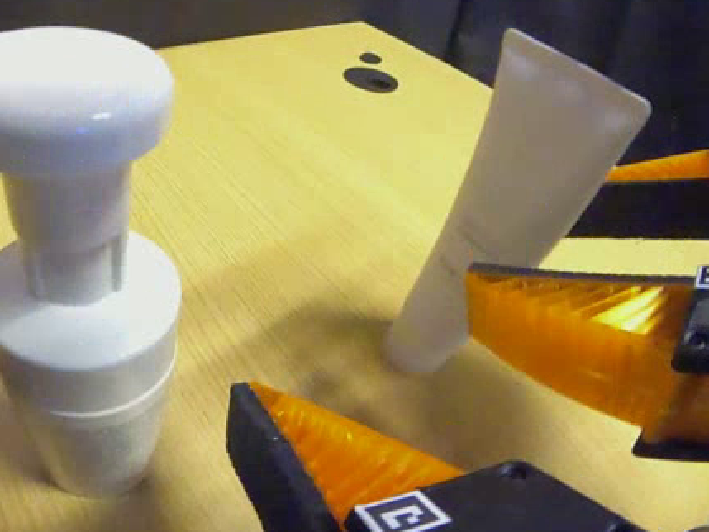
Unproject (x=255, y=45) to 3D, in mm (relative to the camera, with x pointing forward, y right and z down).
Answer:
(522, -95, -264)

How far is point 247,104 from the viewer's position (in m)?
0.438

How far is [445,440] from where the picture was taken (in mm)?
280

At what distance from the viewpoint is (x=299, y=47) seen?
55.4cm

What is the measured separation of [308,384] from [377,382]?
0.041 m

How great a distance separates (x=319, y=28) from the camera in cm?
60.5

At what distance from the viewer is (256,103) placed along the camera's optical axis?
1.457 ft

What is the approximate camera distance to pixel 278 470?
0.114 metres

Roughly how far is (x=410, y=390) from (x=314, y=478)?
192mm

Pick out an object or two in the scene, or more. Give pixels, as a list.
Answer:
- pump bottle [78,327]

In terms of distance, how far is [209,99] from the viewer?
0.425m

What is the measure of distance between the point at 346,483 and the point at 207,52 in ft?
1.634

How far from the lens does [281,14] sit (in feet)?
1.734

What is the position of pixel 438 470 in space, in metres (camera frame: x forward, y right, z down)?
(0.115, 0.025, 0.053)

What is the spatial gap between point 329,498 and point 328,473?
0.41 inches
